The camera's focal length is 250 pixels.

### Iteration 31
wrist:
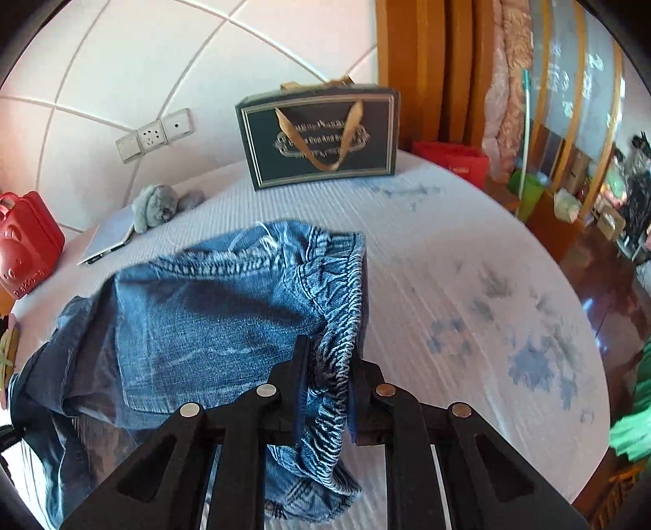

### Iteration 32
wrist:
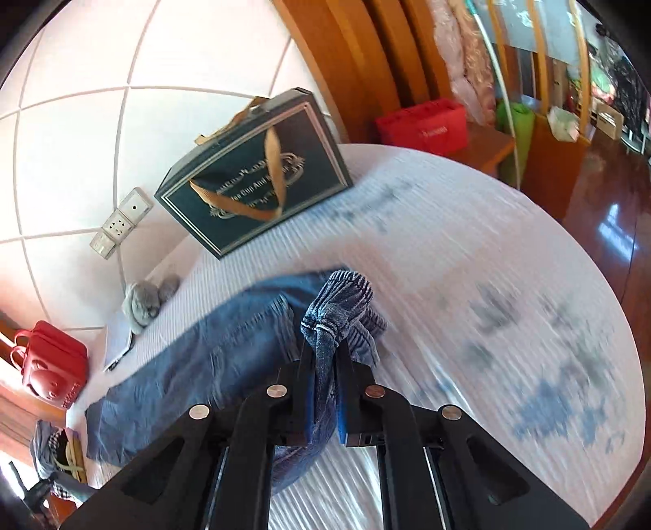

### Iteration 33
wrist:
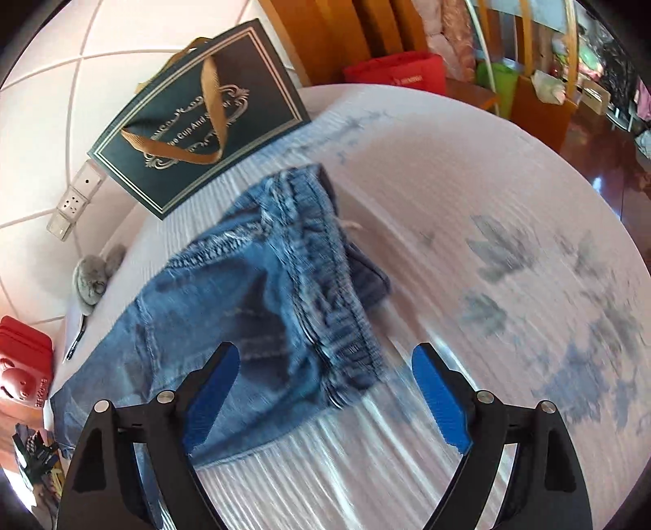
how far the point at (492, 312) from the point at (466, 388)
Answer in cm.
9.9 centimeters
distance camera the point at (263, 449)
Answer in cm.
16.0 centimeters
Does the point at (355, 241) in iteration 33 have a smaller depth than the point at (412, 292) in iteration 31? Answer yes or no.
yes
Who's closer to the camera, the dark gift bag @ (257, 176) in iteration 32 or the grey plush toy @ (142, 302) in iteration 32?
the dark gift bag
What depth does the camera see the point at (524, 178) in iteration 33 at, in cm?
17.4 centimeters
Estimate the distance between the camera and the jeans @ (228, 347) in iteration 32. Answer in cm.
32.6 centimeters
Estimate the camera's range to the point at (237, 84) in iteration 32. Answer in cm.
56.1 centimeters
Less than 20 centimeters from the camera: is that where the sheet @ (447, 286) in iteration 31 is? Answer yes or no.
no
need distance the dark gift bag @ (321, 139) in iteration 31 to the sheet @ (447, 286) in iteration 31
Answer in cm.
32.1 centimeters
